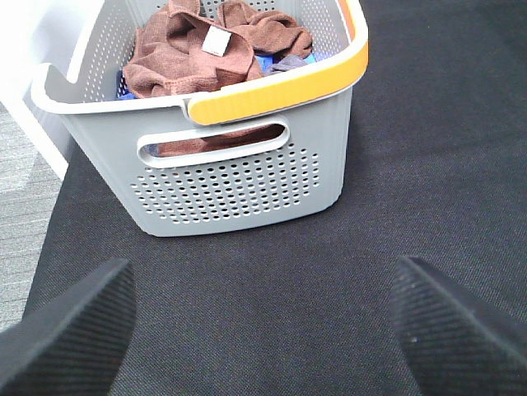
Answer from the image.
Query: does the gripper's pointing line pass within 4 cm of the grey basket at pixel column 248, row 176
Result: No.
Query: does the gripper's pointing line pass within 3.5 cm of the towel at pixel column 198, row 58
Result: No.
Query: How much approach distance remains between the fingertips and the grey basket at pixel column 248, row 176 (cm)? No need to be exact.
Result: 24 cm.
